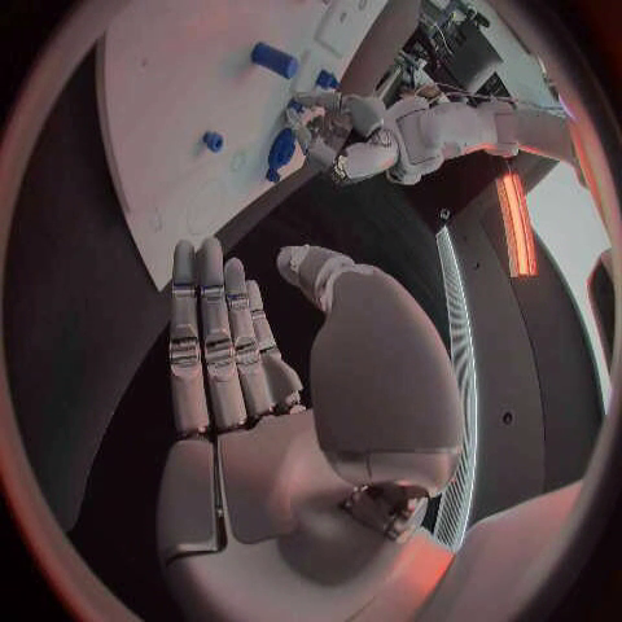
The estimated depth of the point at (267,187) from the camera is 30.2 cm.
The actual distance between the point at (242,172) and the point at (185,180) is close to 9.9 cm.
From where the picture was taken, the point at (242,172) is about 20.2 cm away.
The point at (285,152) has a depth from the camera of 24.2 cm.
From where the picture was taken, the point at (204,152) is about 12.1 cm away.
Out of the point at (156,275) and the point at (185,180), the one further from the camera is the point at (156,275).
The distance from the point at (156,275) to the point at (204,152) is 11.6 cm.
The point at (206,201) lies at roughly 17.0 cm from the camera.
